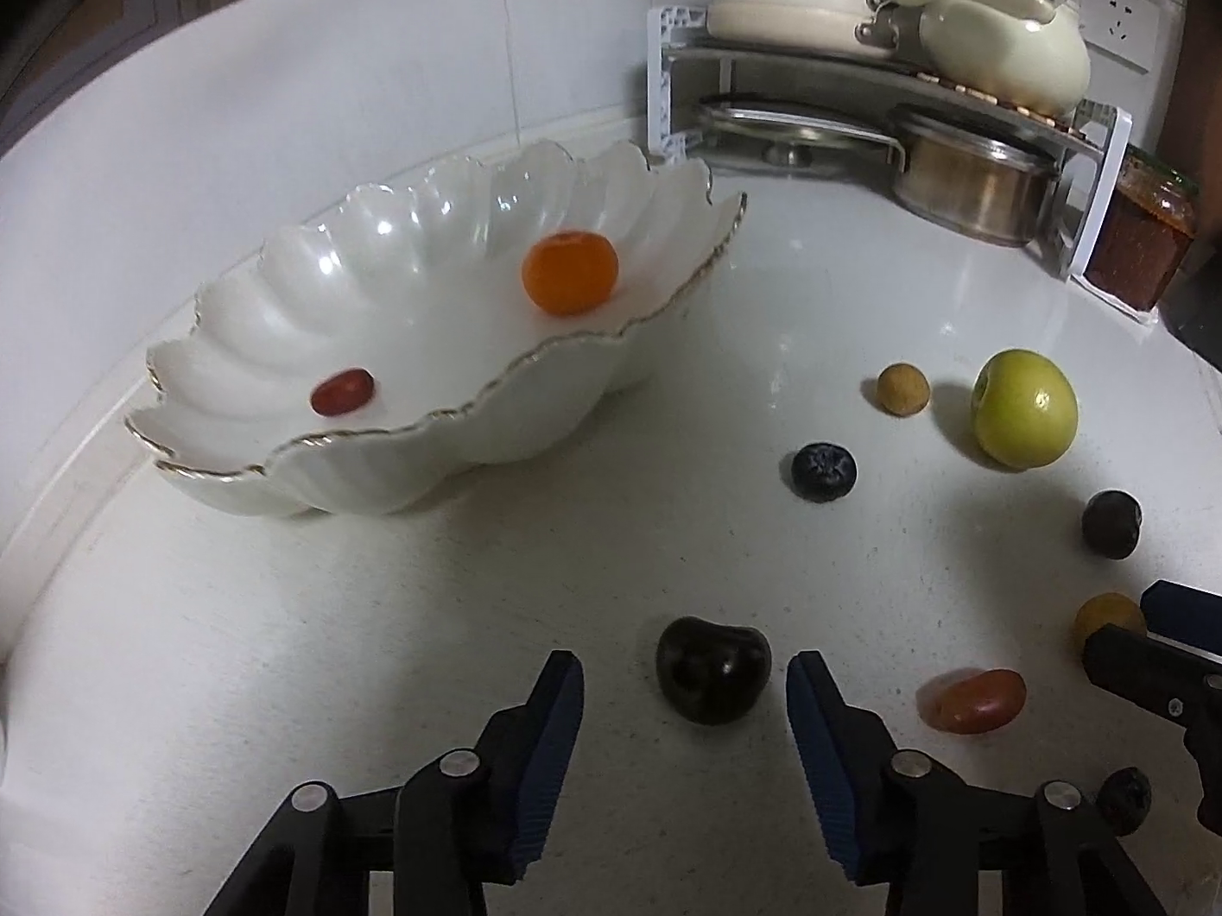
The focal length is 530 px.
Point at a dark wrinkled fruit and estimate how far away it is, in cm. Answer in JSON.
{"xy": [821, 469], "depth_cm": 17.3}
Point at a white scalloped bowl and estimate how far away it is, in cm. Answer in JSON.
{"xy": [409, 286], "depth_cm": 26.4}
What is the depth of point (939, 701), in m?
0.133
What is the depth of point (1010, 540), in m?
0.171
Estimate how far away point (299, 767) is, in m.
0.118
